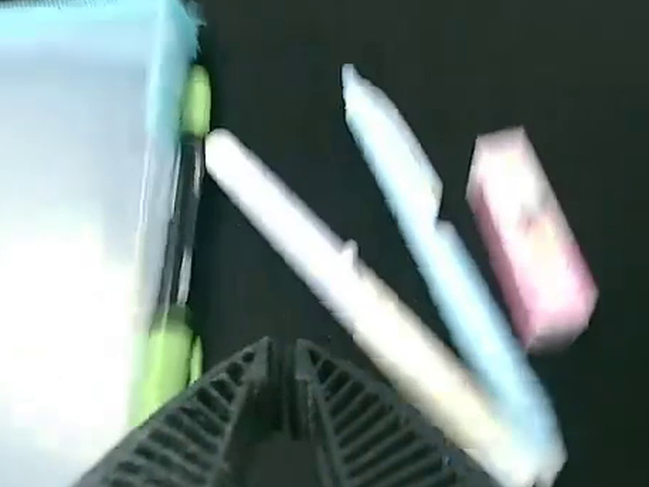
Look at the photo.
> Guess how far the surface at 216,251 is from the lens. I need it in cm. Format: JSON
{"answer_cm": 20.5}
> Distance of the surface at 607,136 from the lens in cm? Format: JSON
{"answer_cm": 22.3}
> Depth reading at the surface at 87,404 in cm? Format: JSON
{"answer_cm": 18.2}
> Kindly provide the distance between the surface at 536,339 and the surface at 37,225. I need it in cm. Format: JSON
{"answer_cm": 16.2}
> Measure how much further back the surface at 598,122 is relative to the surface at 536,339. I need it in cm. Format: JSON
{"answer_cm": 3.9}
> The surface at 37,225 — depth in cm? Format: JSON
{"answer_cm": 21.2}
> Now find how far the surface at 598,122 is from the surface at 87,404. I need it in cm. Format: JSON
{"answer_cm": 19.1}
